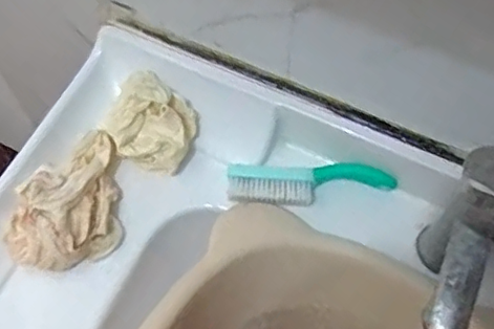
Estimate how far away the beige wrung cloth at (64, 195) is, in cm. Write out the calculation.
Edges: (94, 130), (93, 260)
True size parallel to the image plane ≈ 12.5 cm
Size in pixels = √((94 - 93)² + (260 - 130)²) = 130 px
Focal length ≈ 610 px
Distance = focal length · true size / size in pixels = 610 · 12.5 / 130 = 58.7 cm
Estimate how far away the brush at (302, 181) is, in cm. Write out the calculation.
Edges: (227, 186), (397, 182)
True size parallel to the image plane ≈ 16.5 cm
Size in pixels = √((397 - 227)² + (186 - 182)²) = 170 px
Distance = focal length · true size / size in pixels = 610 · 16.5 / 170 = 59.2 cm
